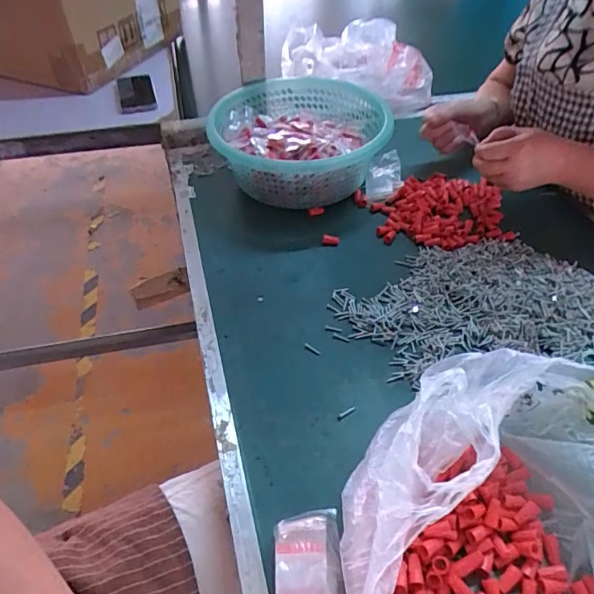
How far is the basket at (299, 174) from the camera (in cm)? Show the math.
Opposite edges: (205, 131), (393, 131)
Physical span ≈ 30.4 cm
Span in the image = 393 − 205 = 188 px
Focal length ≈ 470 px
Depth = focal length × physical span ÷ span in the image = 470 × 30.4 ÷ 188 = 76.0 cm
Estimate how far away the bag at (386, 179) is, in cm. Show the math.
Opposite edges: (384, 152), (384, 200)
Physical span ≈ 7.6 cm
Span in the image = 200 − 152 = 48 px
Depth = focal length × physical span ÷ span in the image = 470 × 7.6 ÷ 48 = 74.4 cm
